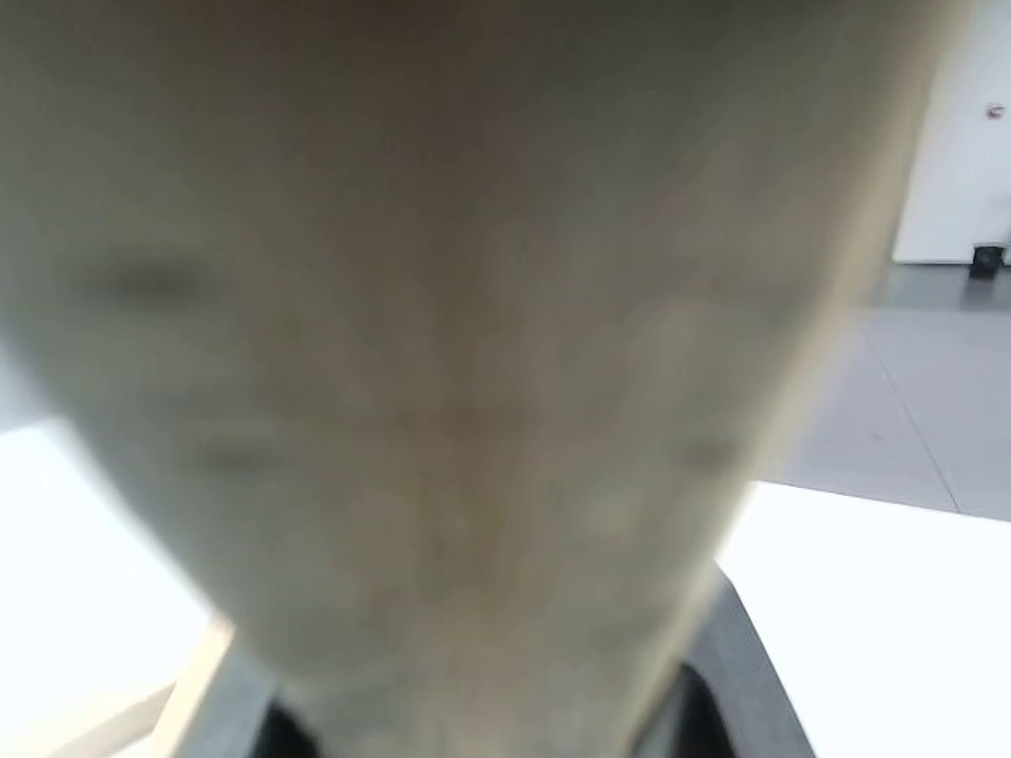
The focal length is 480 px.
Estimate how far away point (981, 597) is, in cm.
26.9
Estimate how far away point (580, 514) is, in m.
0.049
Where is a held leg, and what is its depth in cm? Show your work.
Pixel: (457, 362)
Opposite edges: (37, 379), (808, 379)
Apparent span = 808 - 37 = 771 px
Real span ≈ 7.3 cm
Depth = focal length · real span / apparent span = 480 · 7.3 / 771 = 4.5 cm
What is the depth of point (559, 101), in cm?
3.8
